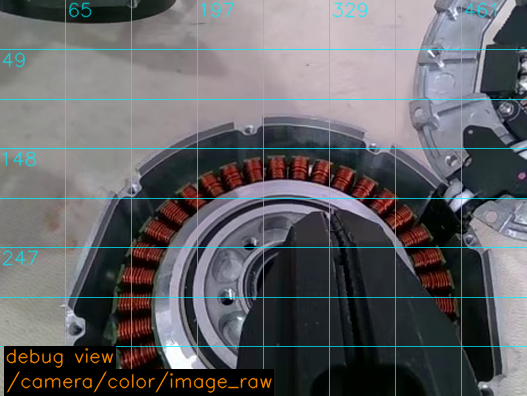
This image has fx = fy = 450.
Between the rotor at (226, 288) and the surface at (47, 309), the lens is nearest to the rotor at (226, 288).
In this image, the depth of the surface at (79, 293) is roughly 4.0 in.
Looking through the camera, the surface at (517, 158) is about 4.1 in away.
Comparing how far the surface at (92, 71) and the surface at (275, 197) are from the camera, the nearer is the surface at (275, 197).
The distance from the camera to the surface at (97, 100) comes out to 6.7 in.
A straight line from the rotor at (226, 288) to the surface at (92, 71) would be 4.5 in long.
